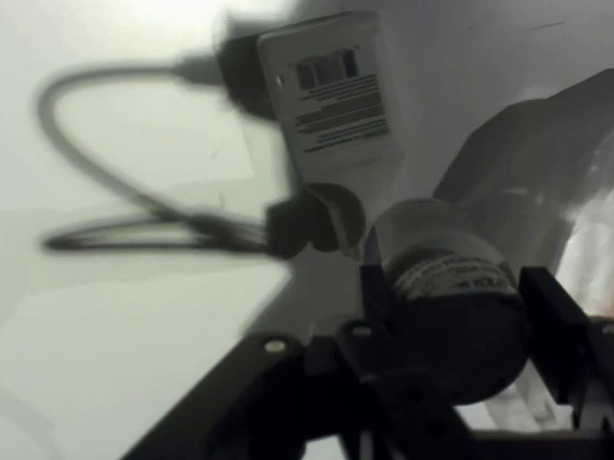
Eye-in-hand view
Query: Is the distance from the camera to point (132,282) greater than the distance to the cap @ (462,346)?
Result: Yes.
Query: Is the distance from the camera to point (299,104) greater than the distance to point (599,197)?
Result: No.
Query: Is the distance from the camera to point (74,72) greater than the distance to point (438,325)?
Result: Yes.
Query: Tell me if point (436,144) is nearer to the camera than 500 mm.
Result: Yes.
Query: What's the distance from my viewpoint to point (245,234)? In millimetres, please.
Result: 319 mm.
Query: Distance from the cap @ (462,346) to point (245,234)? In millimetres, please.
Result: 181 mm.
